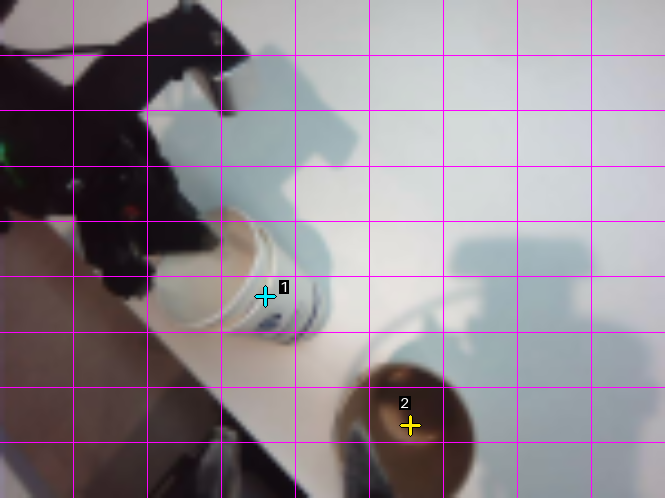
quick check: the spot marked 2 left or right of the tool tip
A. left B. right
B

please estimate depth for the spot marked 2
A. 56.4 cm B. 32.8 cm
B

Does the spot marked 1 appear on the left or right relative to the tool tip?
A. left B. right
A

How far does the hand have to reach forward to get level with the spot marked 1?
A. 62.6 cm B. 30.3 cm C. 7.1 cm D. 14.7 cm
D

